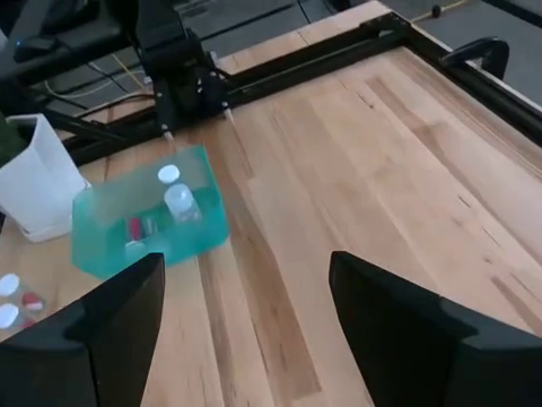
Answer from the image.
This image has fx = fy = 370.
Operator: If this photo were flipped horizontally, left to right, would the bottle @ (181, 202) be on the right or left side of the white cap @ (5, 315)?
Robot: Left
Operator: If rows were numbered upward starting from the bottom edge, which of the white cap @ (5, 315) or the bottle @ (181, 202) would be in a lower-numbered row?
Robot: The white cap
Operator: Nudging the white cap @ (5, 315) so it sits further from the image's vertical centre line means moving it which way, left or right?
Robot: Left
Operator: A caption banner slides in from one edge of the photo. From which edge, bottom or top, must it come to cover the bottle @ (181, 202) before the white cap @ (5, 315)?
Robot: Top
